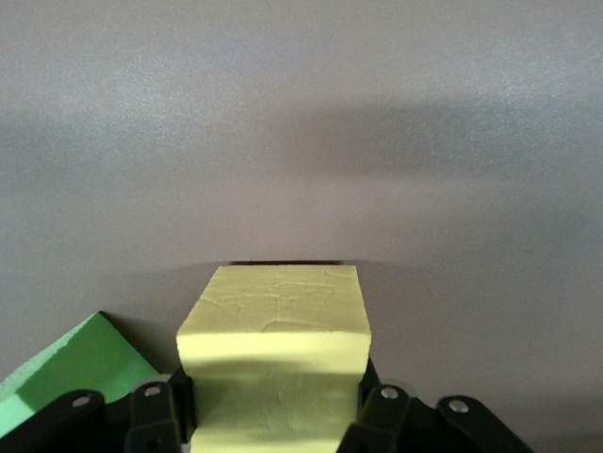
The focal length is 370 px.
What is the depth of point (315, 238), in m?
0.178
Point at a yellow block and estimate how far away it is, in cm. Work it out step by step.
Pixel: (273, 340)
Edges: (180, 359), (366, 359)
Apparent span = 366 − 180 = 186 px
True span ≈ 6.0 cm
Distance from the camera = focal length × true span / apparent span = 370 × 6.0 / 186 = 11.9 cm
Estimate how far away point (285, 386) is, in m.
0.119
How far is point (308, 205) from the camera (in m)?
0.173
